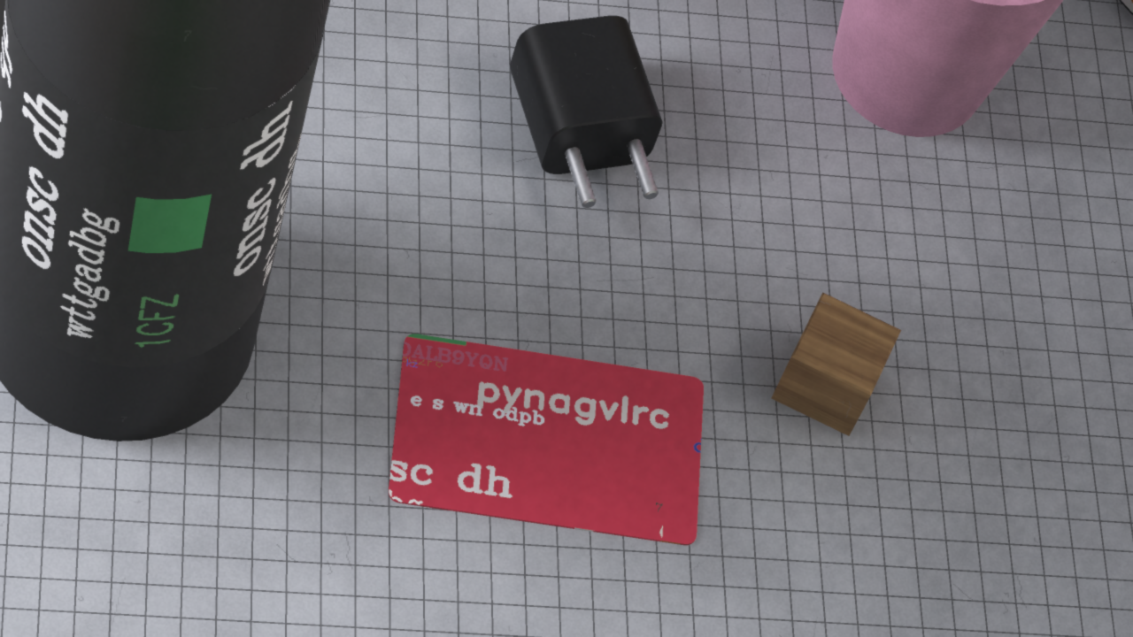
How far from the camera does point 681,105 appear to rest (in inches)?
40.05

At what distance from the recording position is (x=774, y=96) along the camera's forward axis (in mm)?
1026

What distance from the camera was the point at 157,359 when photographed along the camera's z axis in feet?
2.914

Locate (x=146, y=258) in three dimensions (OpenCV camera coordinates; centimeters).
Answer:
(-10.4, -1.5, 84.5)

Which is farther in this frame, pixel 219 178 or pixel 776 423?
pixel 776 423

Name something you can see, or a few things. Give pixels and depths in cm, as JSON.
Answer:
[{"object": "cube", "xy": [836, 364], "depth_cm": 95.0}, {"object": "card", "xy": [547, 440], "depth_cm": 94.8}]

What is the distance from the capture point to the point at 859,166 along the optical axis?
3.341ft

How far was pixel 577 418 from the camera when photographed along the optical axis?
0.953 meters

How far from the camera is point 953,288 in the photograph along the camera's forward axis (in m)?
1.002

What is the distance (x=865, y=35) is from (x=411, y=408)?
17.7 centimetres

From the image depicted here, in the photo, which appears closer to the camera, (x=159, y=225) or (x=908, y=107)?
(x=159, y=225)

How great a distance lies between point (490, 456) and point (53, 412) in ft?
0.394

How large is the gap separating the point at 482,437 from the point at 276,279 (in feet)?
0.245

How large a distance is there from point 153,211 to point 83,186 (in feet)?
0.058

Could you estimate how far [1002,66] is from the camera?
0.997m

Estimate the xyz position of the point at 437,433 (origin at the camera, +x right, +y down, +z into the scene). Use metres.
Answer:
(-0.036, 0.032, 0.942)

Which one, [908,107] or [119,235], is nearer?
[119,235]

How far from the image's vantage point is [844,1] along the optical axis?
101.3 centimetres
